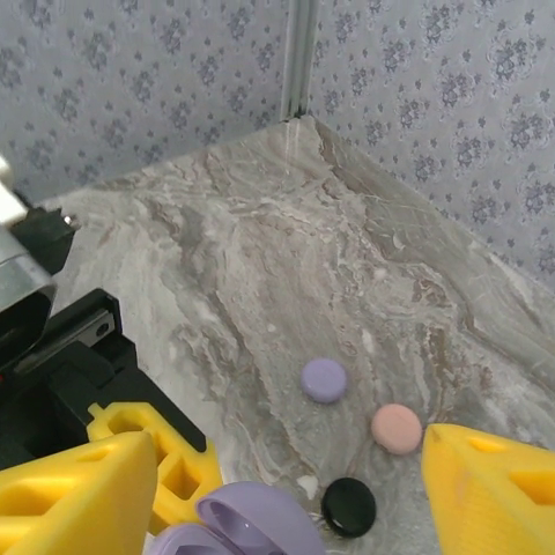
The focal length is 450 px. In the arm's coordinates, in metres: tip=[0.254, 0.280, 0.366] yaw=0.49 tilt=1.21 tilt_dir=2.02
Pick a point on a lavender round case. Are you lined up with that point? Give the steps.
Lavender round case: at (250, 517)
Where the gripper would land if lowered vertically: (273, 516)
Gap right in the picture: about -0.007 m
Gap up in the picture: about 0.000 m
Picture right, in the arm's axes = (cos(yaw), sin(yaw)) = (cos(0.49), sin(0.49)) = (0.882, 0.471)
Picture up, in the arm's axes = (-sin(yaw), cos(yaw)) = (-0.471, 0.882)
Move = gap right * picture right + gap up * picture up = -0.007 * (0.882, 0.471) + 0.000 * (-0.471, 0.882) = (-0.006, -0.003) m
Target = tip + move = (0.254, 0.280) + (-0.006, -0.003) = (0.248, 0.277) m
Distance to move = sqrt((-0.006)^2 + (-0.003)^2) = 0.007 m
Lined up (within 0.02 m)? 0.007 < 0.02, so yes
